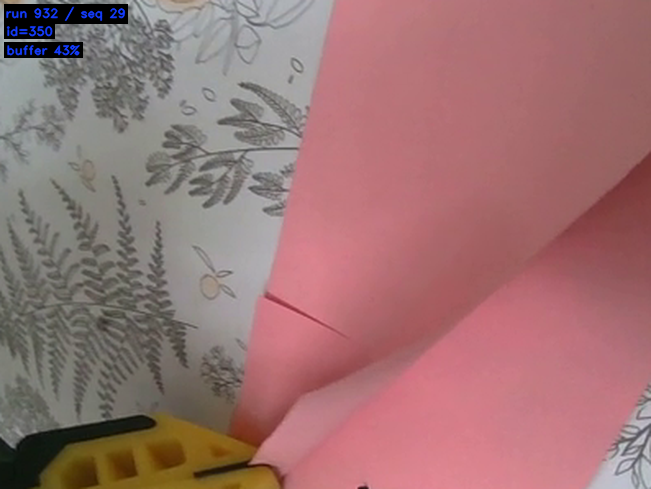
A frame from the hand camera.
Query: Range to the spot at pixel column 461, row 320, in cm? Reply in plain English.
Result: I'd estimate 14.5 centimetres.
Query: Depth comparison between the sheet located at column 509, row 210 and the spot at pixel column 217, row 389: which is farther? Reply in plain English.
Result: The spot at pixel column 217, row 389 sits farther back.
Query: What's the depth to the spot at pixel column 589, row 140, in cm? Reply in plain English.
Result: The depth is 12.4 centimetres.
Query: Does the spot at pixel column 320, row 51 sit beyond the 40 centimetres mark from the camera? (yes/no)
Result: No
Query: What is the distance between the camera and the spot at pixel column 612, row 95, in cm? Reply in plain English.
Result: I'd estimate 12.0 centimetres.
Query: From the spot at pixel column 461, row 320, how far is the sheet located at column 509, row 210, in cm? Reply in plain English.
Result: Straight line: 2.7 centimetres.
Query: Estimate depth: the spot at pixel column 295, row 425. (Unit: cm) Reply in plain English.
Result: It's 17.5 centimetres away.
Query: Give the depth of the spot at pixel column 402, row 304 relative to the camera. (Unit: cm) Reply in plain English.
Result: Maybe 15.6 centimetres.
